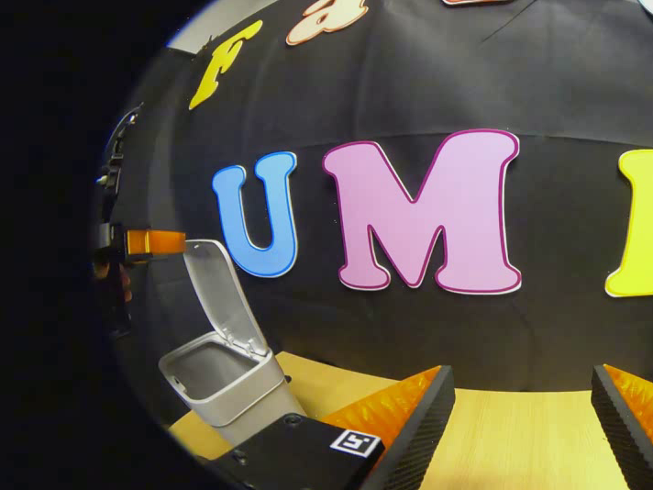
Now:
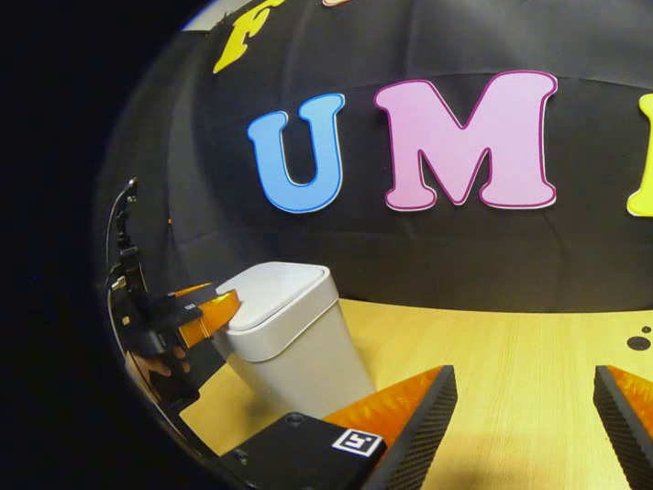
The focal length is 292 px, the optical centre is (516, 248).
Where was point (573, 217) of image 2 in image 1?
[543, 301]
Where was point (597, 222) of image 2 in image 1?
[570, 306]
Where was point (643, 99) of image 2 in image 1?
[623, 157]
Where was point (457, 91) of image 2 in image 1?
[407, 156]
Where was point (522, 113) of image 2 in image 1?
[479, 183]
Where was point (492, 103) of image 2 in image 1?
[444, 171]
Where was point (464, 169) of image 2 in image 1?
[417, 249]
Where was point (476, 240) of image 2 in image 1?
[435, 323]
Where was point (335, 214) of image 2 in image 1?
[294, 282]
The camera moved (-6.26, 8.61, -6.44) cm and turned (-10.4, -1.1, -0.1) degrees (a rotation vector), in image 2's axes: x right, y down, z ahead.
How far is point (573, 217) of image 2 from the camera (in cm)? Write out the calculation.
In image 1: (543, 301)
Lens distortion: too large to triangulate
Estimated depth: about 60.9 cm
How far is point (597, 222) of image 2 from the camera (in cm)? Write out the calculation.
In image 1: (570, 306)
Lens distortion: too large to triangulate
Estimated depth: about 61.6 cm
